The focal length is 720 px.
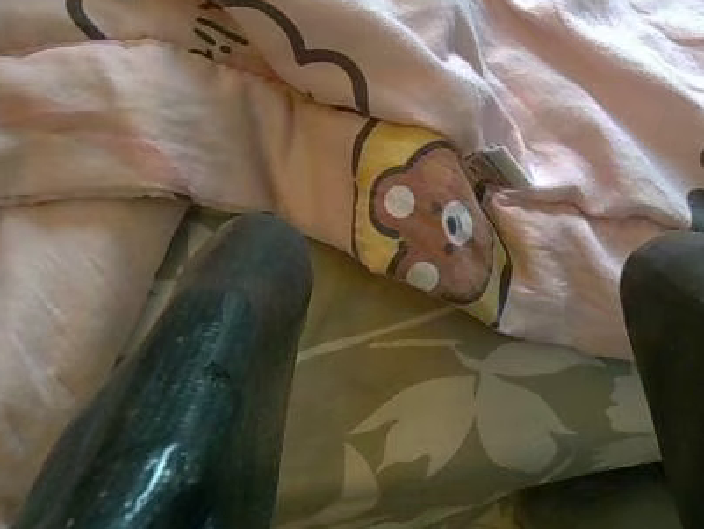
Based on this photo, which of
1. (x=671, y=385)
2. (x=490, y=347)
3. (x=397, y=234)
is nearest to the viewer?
(x=671, y=385)

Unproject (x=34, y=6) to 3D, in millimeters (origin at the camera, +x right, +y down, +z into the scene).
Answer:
(-101, -83, 230)

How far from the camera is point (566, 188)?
23.1 centimetres

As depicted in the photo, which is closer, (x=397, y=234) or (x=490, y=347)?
(x=397, y=234)

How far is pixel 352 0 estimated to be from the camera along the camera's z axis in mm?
214

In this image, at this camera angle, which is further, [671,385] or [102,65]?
[102,65]

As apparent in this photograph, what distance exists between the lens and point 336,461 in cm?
26.2

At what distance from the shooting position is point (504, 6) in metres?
0.247

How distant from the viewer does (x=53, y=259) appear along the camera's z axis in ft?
0.749

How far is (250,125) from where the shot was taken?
236 mm

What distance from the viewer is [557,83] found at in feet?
0.787

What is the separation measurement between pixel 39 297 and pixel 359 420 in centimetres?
11.2

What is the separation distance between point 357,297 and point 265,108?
0.070 metres

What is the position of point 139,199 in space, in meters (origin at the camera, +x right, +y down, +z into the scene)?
(-0.068, -0.021, 0.234)

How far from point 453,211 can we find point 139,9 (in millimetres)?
121

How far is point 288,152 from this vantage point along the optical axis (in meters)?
0.237

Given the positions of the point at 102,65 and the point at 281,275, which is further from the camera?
the point at 102,65

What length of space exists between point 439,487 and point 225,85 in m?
0.168

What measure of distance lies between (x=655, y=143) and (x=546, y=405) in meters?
0.100

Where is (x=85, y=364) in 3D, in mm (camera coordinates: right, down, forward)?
(-83, 31, 231)

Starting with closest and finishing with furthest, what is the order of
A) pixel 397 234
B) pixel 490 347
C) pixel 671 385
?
pixel 671 385 → pixel 397 234 → pixel 490 347

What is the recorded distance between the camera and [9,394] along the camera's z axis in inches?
8.63

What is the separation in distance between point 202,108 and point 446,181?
0.082 metres
